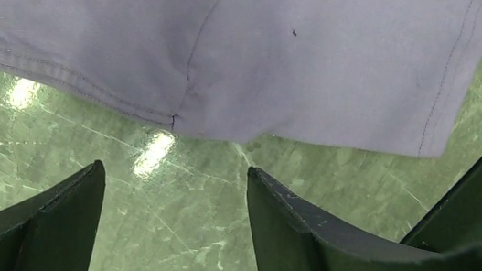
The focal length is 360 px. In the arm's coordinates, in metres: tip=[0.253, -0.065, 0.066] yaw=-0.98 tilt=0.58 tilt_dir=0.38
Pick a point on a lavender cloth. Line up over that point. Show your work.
Lavender cloth: at (315, 26)
Going straight down, the gripper lands at: (166, 129)
Offset right in the image ~ 0.084 m
Offset up in the image ~ 0.057 m
Image right, in the arm's axes = (cos(yaw), sin(yaw)) = (cos(-0.98), sin(-0.98)) = (0.557, -0.830)
Image up, in the arm's axes = (-sin(yaw), cos(yaw)) = (0.830, 0.557)
Move = offset right * image right + offset up * image up = 0.084 * (0.557, -0.830) + 0.057 * (0.830, 0.557) = (0.094, -0.038) m
New position = tip + move = (0.253, -0.065) + (0.094, -0.038) = (0.347, -0.103) m
Distance to move = sqrt(0.094**2 + (-0.038)**2) = 0.101 m
Already lined up (within 0.02 m)? 0.101 >= 0.02, so no
